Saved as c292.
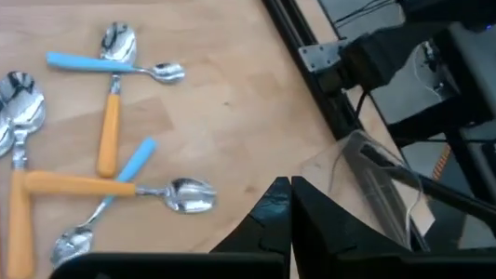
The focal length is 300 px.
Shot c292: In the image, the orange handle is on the left.
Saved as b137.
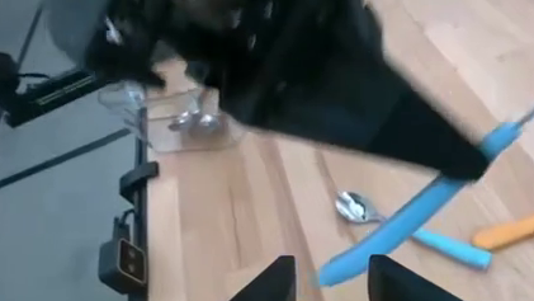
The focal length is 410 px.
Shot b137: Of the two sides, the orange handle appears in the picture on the right.
